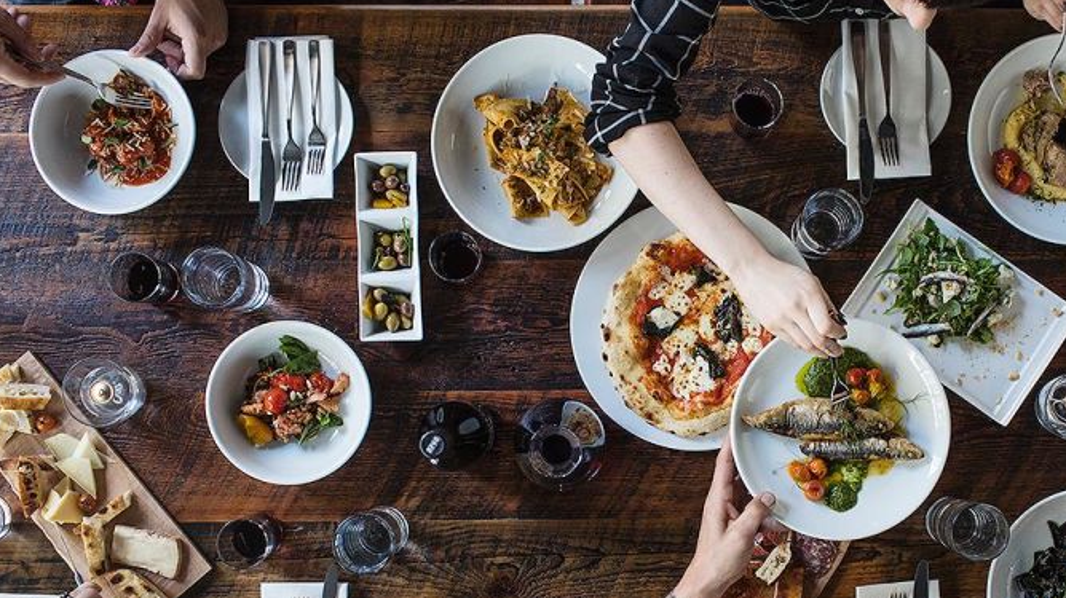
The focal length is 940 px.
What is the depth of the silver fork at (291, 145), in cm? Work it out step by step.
Edge pixels: (293, 41), (292, 191)
True size ≈ 36.5 cm
Apparent size = √((293 − 292)² + (191 − 41)²) = 150 px
Depth = focal length × true size ÷ apparent size = 940 × 36.5 ÷ 150 = 228.7 cm
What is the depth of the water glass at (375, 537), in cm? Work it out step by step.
Edge pixels: (332, 541), (408, 541)
True size ≈ 18.3 cm
Apparent size = 408 − 332 = 76 px
Depth = focal length × true size ÷ apparent size = 940 × 18.3 ÷ 76 = 226.3 cm
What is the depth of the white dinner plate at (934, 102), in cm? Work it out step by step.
Edge pixels: (819, 95), (953, 95)
True size ≈ 32.8 cm
Apparent size = 953 − 819 = 134 px
Depth = focal length × true size ÷ apparent size = 940 × 32.8 ÷ 134 = 230.1 cm
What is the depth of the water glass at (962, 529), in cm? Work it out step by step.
Edge pixels: (925, 528), (1009, 528)
True size ≈ 20.4 cm
Apparent size = 1009 − 925 = 84 px
Depth = focal length × true size ÷ apparent size = 940 × 20.4 ÷ 84 = 228.3 cm
